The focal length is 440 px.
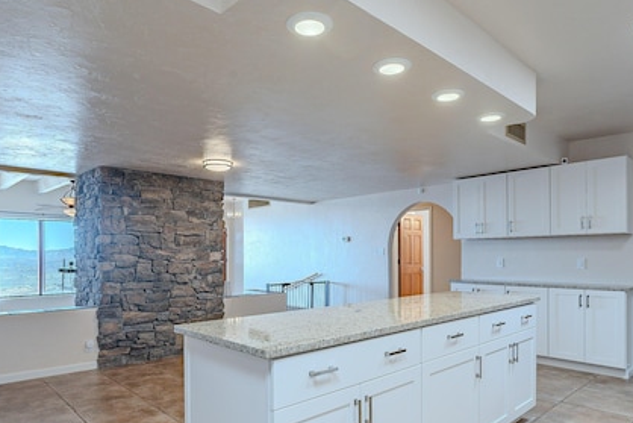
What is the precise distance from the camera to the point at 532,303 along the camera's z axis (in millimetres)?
3250

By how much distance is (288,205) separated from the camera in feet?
29.7

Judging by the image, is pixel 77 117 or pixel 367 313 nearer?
pixel 367 313

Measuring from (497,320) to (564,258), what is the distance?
2.80 metres

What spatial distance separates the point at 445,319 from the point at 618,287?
3114 millimetres

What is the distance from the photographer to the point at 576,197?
15.5ft

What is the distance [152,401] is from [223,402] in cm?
236

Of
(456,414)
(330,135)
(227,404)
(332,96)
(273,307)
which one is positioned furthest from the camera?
(273,307)

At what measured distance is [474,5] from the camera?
2258mm

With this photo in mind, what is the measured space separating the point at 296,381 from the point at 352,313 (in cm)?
90

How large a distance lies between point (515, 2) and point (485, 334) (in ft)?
5.94

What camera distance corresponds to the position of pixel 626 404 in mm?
3576

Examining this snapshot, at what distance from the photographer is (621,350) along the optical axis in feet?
13.9

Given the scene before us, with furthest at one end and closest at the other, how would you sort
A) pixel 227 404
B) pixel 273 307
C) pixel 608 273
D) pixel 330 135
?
1. pixel 273 307
2. pixel 608 273
3. pixel 330 135
4. pixel 227 404

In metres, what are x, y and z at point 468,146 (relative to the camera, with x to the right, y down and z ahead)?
(1.41, -0.59, 4.20)

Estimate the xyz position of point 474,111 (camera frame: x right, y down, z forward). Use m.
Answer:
(1.07, -0.66, 3.07)

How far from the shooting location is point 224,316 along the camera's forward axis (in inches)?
233

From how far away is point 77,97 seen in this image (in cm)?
281

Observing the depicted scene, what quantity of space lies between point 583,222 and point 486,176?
4.06ft

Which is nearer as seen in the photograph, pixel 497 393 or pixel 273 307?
pixel 497 393

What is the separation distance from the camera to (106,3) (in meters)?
1.76

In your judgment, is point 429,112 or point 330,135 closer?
point 429,112

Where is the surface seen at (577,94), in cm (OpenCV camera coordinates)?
(201, -88, 352)
